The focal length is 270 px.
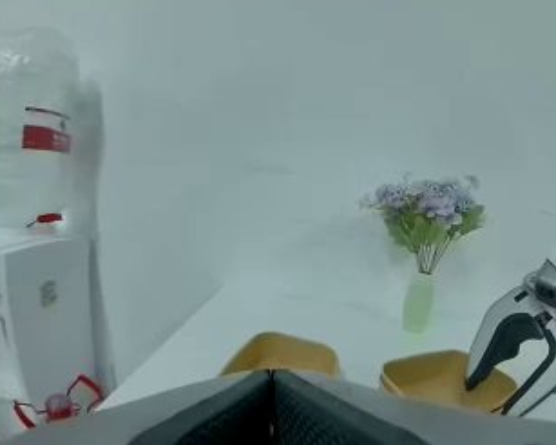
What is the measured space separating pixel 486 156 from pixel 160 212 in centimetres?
86.4

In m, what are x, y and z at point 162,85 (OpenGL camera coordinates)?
(-0.313, 0.379, -0.678)

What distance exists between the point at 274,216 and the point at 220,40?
49.3 centimetres

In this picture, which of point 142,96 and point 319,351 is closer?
point 319,351

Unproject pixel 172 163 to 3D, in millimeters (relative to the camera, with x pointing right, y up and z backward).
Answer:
(-275, 157, -687)

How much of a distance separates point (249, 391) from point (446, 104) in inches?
30.16

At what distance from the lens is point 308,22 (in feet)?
2.059

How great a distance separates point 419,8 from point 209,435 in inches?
36.39

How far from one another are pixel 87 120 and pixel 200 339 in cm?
74.1

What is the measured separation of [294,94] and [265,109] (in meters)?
0.079

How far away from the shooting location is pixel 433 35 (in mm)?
597

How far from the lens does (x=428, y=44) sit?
600mm

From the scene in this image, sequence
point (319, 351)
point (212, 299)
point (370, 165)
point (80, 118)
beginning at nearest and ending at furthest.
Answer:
point (319, 351) < point (212, 299) < point (370, 165) < point (80, 118)

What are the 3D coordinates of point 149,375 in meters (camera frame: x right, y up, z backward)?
(-0.162, -0.193, -0.295)

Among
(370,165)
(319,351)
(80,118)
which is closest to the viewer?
(319,351)

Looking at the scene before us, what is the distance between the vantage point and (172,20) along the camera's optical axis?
0.664m

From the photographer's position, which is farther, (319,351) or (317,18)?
(317,18)

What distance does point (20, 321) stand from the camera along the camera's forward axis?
47.0cm

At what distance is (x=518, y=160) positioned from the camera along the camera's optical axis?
0.593 meters

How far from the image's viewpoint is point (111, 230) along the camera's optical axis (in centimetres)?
72.2

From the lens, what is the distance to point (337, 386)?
3.40 inches

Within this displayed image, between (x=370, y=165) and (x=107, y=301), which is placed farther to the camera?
(x=107, y=301)

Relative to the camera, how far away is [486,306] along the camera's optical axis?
62.4 centimetres
